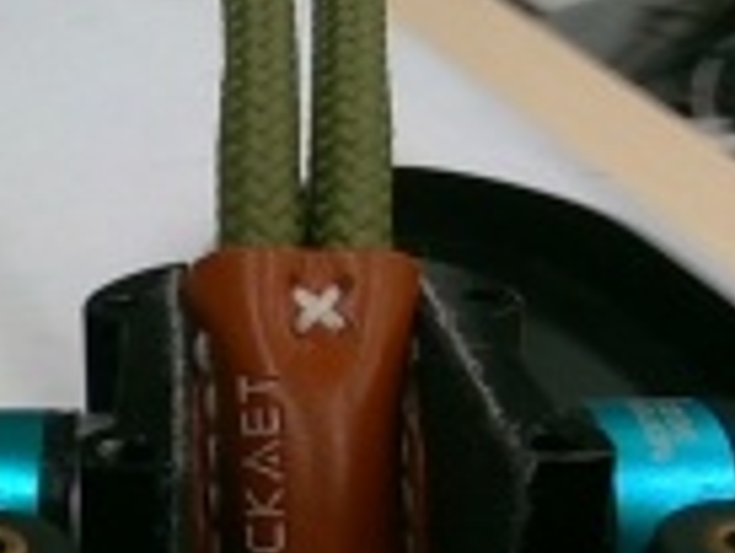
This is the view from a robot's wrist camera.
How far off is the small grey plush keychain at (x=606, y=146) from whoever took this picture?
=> No small grey plush keychain in view, so I can't say.
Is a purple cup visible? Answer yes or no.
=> no
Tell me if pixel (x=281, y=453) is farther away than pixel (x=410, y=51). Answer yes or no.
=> no
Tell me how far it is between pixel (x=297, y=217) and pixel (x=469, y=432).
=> approx. 2.6 centimetres
